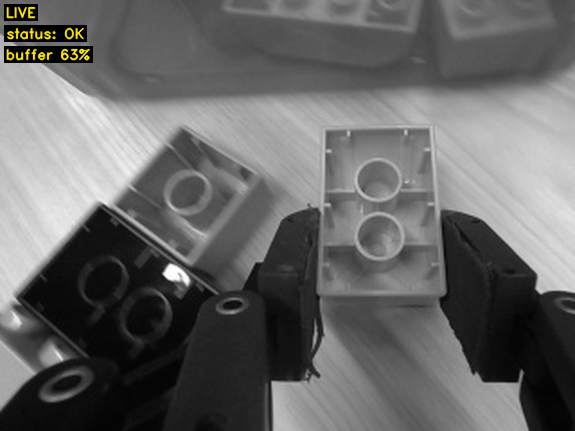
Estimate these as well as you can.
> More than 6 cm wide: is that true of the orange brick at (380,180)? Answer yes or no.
No.
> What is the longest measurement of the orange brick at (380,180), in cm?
4.4 cm.
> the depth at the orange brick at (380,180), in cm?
10.2 cm.
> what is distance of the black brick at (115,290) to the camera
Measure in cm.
10.3 cm.
